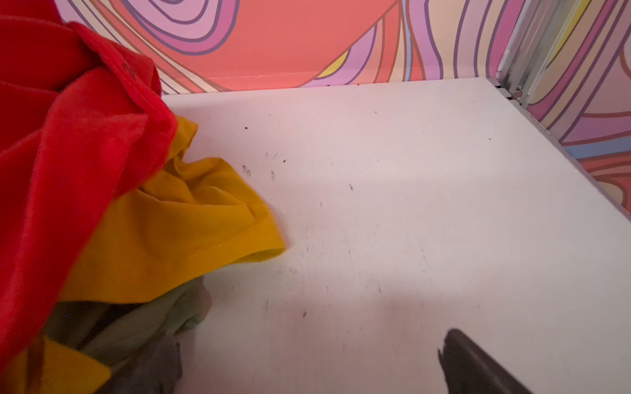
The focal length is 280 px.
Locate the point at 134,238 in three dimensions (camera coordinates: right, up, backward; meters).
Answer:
(-0.099, -0.021, -0.151)

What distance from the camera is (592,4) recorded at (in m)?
0.305

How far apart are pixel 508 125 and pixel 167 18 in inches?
16.77

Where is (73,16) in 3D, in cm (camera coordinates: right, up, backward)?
(-31.4, 22.1, -34.3)

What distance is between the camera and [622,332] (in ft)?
0.554

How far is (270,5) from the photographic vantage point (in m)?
0.341

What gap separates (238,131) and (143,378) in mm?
266

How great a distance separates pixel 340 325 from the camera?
174 mm

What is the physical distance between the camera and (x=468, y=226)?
0.218m

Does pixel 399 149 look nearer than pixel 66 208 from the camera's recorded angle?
No

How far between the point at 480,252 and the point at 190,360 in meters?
0.200

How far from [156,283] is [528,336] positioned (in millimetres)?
211

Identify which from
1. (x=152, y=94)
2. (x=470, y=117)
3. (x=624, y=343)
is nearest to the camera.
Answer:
(x=152, y=94)

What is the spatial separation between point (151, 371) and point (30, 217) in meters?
0.049

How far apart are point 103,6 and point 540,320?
52.7 centimetres

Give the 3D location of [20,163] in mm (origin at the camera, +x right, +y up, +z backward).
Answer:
(-80, 8, -73)

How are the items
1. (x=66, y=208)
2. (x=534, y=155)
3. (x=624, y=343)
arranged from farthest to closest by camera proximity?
(x=534, y=155), (x=624, y=343), (x=66, y=208)

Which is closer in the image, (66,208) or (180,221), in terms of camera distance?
(66,208)

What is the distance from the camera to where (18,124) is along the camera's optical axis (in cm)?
8.5

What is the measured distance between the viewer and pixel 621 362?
0.159 metres

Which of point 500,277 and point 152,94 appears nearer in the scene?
point 152,94

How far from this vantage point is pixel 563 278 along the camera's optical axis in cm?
19.1

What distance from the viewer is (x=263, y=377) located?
157 mm
